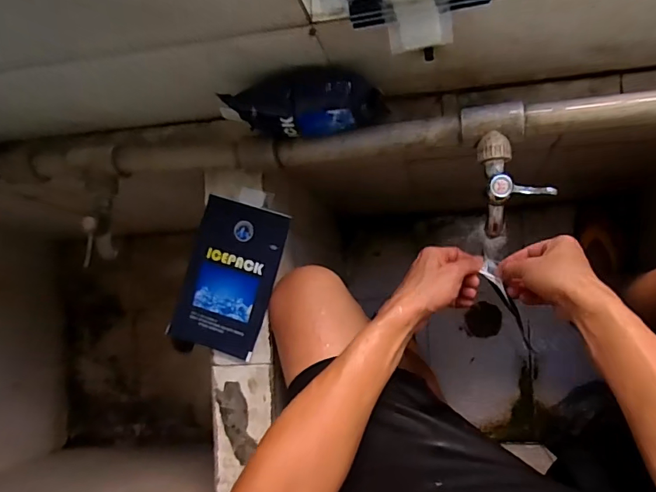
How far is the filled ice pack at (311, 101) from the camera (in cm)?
48.1
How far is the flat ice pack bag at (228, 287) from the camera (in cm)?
58.5
